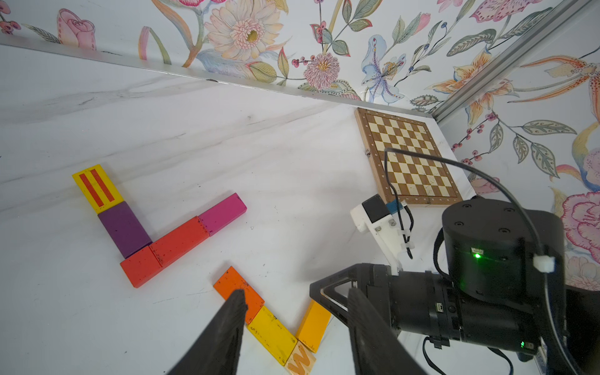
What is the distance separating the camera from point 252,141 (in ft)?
1.243

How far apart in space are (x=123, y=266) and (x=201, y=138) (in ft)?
0.639

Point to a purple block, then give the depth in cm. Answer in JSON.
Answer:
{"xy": [125, 228], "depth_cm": 24.3}

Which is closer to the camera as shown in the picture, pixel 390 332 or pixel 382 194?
pixel 390 332

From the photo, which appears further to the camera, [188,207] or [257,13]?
[257,13]

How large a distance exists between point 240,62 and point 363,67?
0.985 ft

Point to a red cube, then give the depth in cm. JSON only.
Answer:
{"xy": [141, 269], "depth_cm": 23.1}

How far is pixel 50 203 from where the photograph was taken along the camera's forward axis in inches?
9.43

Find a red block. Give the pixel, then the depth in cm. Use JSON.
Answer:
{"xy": [180, 240], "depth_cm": 25.7}

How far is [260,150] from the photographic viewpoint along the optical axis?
14.83 inches

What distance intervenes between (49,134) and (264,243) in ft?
1.007

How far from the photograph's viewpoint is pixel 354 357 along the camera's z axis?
85mm

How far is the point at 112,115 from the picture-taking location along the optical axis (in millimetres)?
309

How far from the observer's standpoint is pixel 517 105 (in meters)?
0.551

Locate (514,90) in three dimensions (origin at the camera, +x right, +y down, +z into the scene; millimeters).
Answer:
(578, -229, 558)

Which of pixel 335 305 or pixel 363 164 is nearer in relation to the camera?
pixel 335 305

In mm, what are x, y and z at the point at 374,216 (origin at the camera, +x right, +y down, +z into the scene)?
(93, 38, 255)

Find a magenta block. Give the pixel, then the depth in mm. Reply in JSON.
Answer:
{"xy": [222, 213], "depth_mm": 289}

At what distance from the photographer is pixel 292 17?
397mm

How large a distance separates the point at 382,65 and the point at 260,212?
1.546ft

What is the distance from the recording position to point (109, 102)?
0.316 meters
